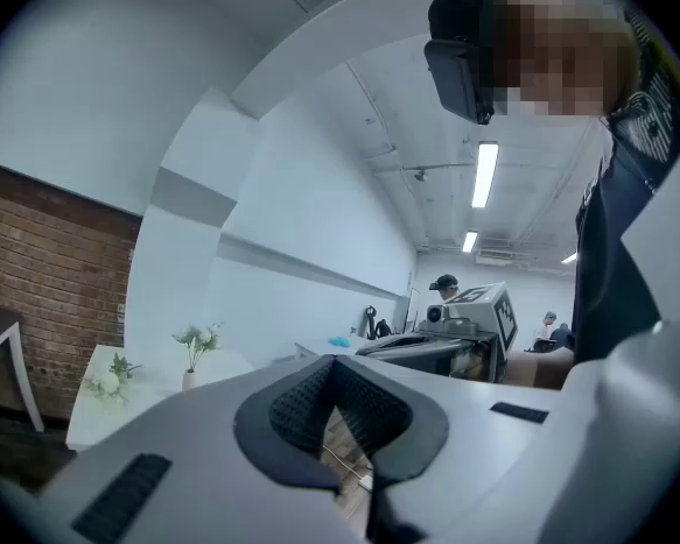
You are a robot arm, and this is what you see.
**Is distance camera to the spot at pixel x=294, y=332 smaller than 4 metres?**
yes

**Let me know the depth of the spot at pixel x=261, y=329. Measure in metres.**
about 1.42 metres

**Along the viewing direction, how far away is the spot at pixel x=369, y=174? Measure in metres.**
about 2.38 metres

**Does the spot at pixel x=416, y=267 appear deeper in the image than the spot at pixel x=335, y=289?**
yes

